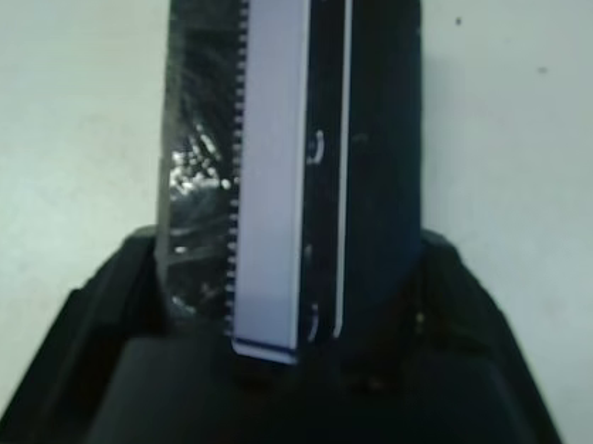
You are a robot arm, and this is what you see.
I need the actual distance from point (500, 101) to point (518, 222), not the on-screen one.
about 3.8 centimetres
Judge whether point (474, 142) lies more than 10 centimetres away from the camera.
yes
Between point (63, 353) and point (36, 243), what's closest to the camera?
point (63, 353)
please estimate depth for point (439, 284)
about 8.6 centimetres
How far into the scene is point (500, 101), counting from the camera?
about 13.5 centimetres
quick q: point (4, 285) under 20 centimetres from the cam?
yes
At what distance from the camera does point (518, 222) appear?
about 12.6 centimetres
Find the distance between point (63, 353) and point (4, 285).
about 4.4 centimetres
